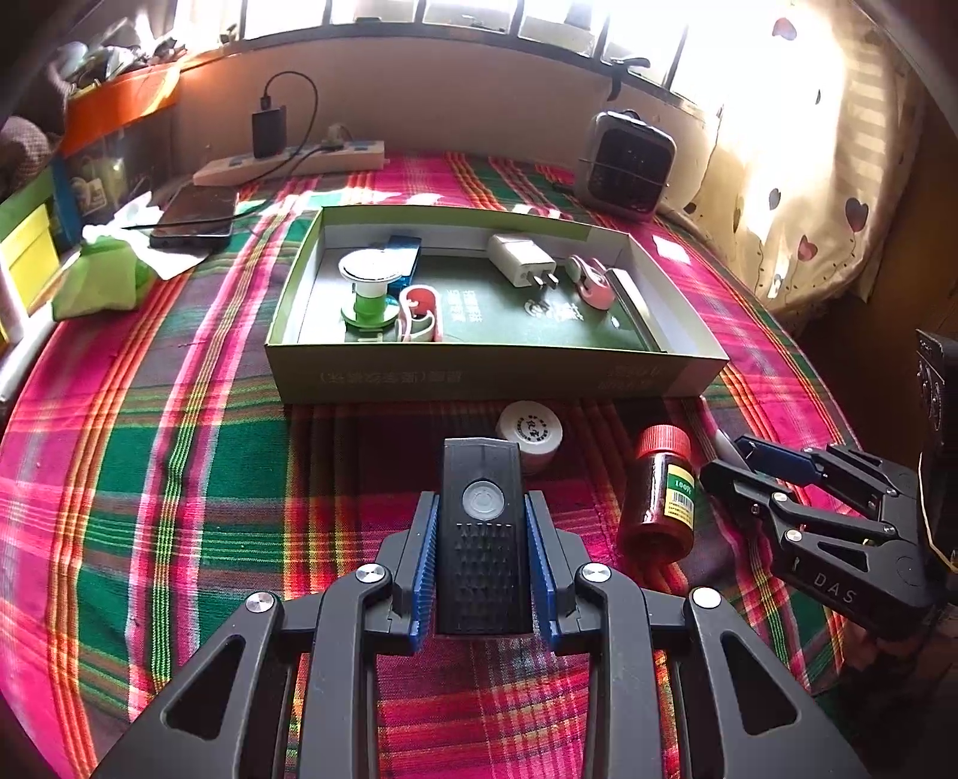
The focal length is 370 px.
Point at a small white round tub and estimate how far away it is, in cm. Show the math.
Position in the image: (530, 429)
Edge pixels: (510, 403), (551, 459)
Span in pixels = √((551 - 510)² + (459 - 403)²) = 69 px
Physical span ≈ 2.9 cm
Depth = focal length × physical span / span in pixels = 370 × 2.9 / 69 = 15.6 cm
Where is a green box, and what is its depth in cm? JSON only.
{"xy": [491, 372], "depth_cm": 15.8}
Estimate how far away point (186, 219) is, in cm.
21.0
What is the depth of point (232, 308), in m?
0.19
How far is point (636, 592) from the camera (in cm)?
6.9
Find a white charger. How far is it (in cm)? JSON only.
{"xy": [521, 258], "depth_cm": 22.6}
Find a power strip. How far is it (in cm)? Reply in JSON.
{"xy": [288, 165], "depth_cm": 33.2}
